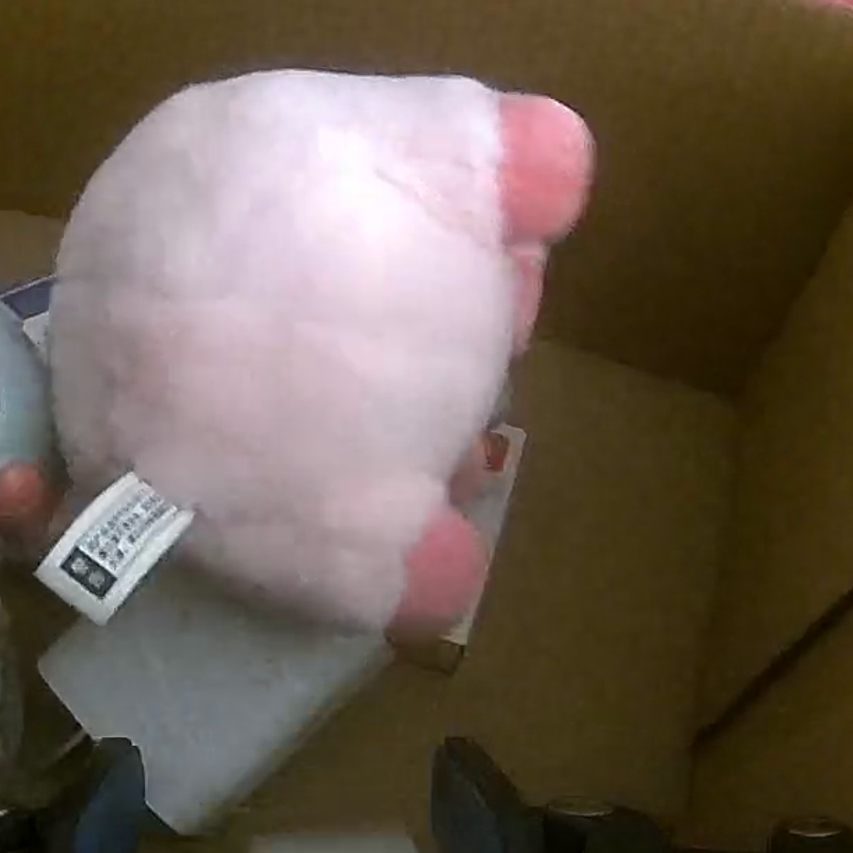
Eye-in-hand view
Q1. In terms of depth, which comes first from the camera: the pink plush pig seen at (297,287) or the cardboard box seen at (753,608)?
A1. That would be the pink plush pig.

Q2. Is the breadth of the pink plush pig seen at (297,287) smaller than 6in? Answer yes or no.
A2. yes

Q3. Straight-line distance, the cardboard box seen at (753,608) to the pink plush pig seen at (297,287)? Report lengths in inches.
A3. Roughly 4.7in in a straight line.

